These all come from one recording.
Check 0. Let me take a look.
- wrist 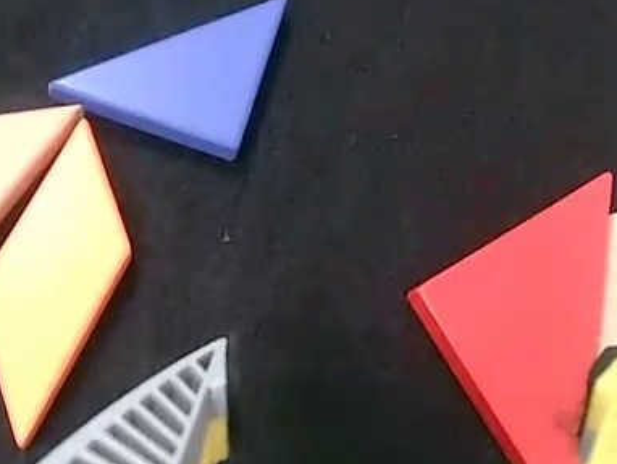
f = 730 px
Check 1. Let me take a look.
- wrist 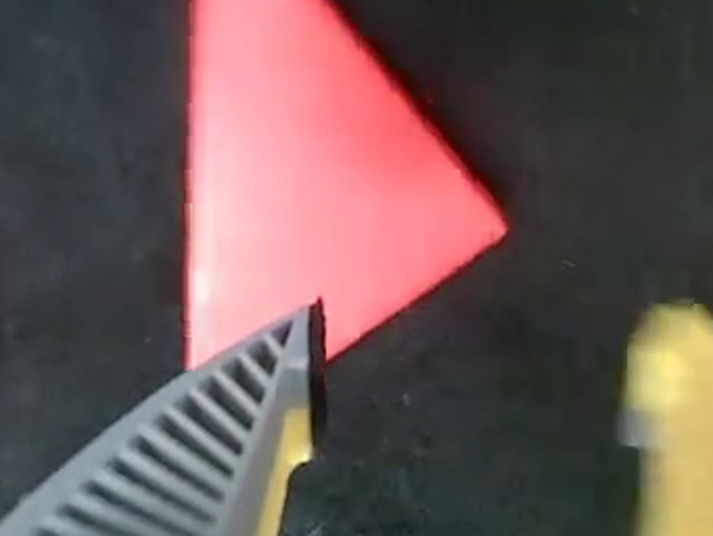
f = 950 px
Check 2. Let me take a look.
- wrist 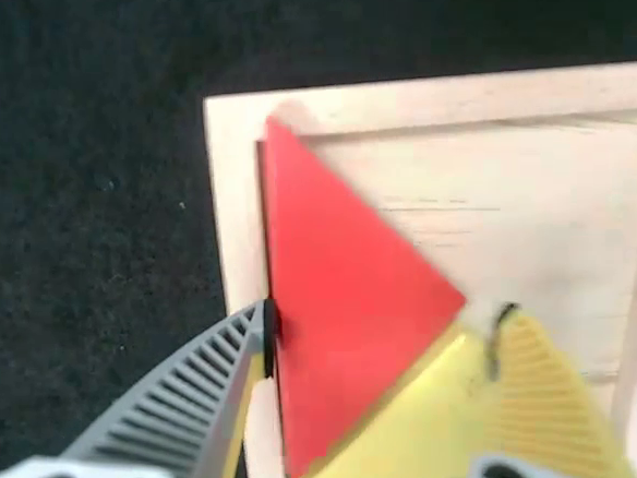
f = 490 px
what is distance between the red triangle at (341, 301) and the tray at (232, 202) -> 1.4 in
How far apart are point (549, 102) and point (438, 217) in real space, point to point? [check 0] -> 2.1 in
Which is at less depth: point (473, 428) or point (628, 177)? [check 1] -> point (628, 177)
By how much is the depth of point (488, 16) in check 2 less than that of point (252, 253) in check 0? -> 2.5 in
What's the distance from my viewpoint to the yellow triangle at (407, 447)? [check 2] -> 5.6 in
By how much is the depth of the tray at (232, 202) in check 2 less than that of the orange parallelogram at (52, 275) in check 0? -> 1.8 in
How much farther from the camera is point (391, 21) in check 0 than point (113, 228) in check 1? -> 2.4 in
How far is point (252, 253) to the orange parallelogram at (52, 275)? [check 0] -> 1.9 in
